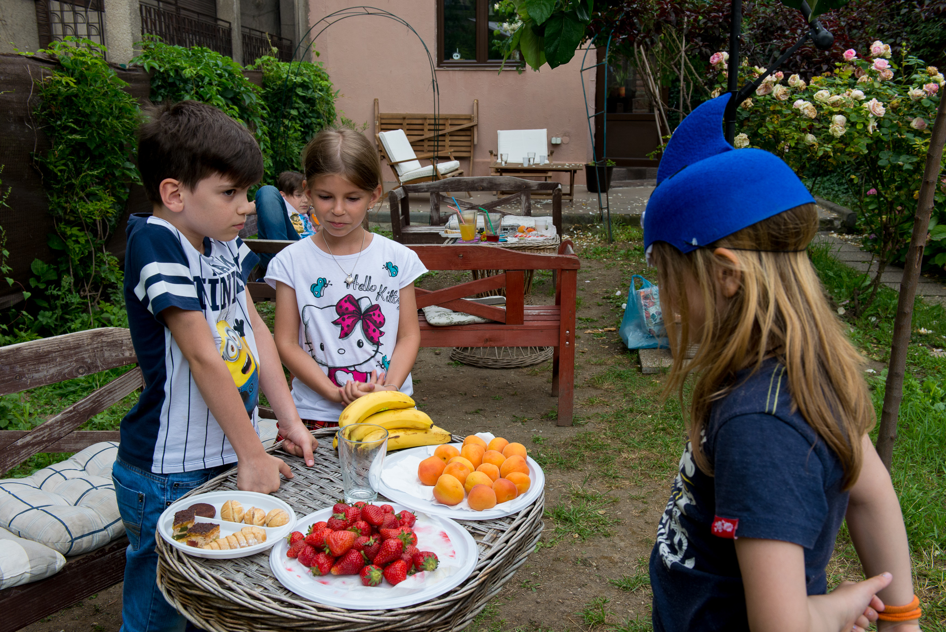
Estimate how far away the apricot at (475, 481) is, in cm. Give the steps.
Opposite edges: (464, 488), (492, 480)
Real size: about 6.4 cm
Size in the image = sqrt((492 - 464)^2 + (488 - 480)^2) = 29 px
Focal length: about 660 px
Distance from the camera = focal length * real size / size in the image = 660 * 6.4 / 29 = 145.7 cm
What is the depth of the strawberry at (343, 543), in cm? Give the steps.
Opposite edges: (325, 536), (357, 536)
Real size: about 5.8 cm
Size in the image = 357 - 325 = 32 px
Distance from the camera = focal length * real size / size in the image = 660 * 5.8 / 32 = 119.6 cm
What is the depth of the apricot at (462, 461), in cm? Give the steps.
Opposite edges: (448, 460), (475, 468)
Real size: about 6.4 cm
Size in the image = sqrt((475 - 448)^2 + (468 - 460)^2) = 28 px
Distance from the camera = focal length * real size / size in the image = 660 * 6.4 / 28 = 150.9 cm
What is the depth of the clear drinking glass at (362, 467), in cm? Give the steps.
Opposite edges: (362, 422), (362, 501)
Real size: about 17.0 cm
Size in the image = 501 - 422 = 79 px
Distance from the camera = focal length * real size / size in the image = 660 * 17.0 / 79 = 142.0 cm
